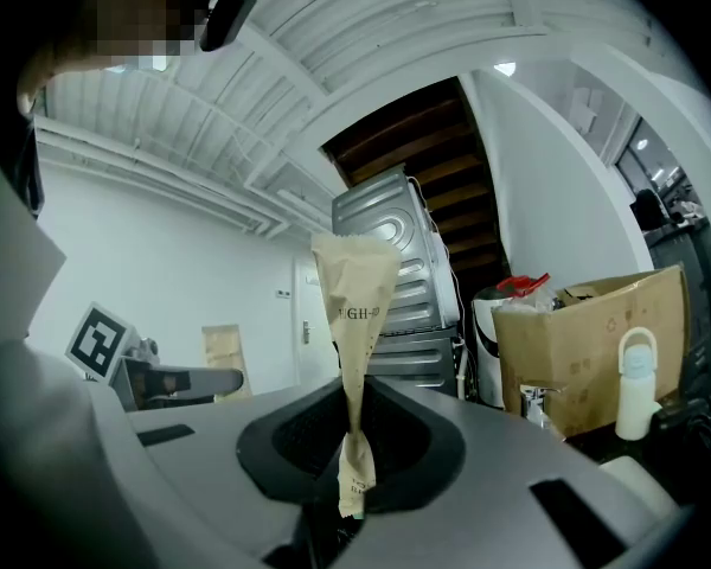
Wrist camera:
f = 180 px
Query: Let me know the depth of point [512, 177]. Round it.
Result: Roughly 1.05 meters.
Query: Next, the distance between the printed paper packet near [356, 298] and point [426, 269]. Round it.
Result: About 0.65 meters apart.
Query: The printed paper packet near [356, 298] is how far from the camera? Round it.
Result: About 0.09 meters from the camera.
